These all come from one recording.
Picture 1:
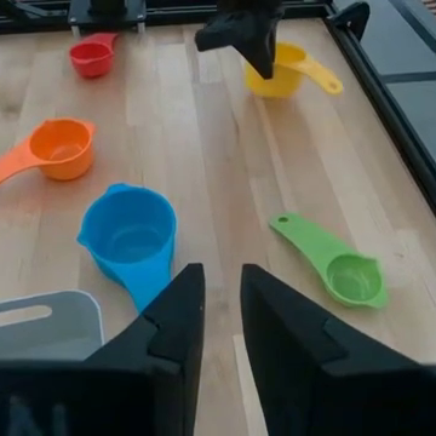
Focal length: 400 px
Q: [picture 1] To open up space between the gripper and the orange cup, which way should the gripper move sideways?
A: right
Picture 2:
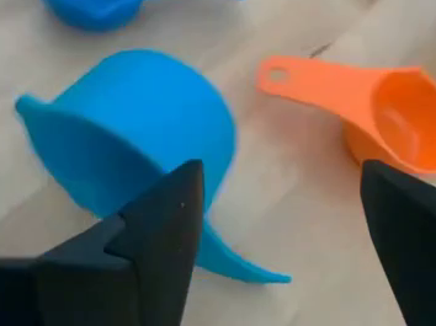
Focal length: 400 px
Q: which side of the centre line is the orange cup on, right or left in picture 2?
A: right
